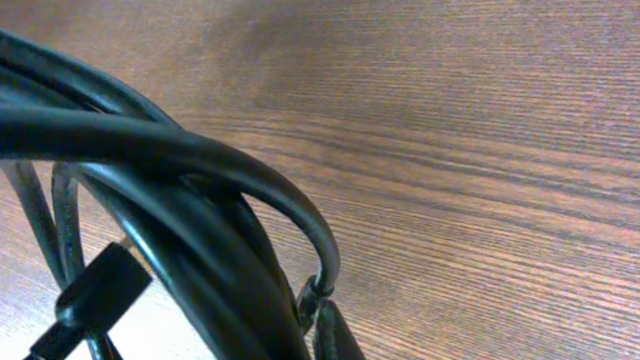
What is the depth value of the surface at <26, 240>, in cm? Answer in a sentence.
The depth of the surface at <26, 240> is 30.8 cm.
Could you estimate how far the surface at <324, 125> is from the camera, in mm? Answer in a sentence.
The z-distance from the camera to the surface at <324, 125> is 225 mm.
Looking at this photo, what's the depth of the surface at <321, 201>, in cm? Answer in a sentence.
From where the picture was taken, the surface at <321, 201> is about 21.3 cm away.
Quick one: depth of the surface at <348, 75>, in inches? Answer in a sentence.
In camera coordinates, the surface at <348, 75> has a depth of 9.0 in.
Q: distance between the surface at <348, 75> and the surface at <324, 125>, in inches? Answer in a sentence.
The real-world distance between the surface at <348, 75> and the surface at <324, 125> is approximately 1.3 in.
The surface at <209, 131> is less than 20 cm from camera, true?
no
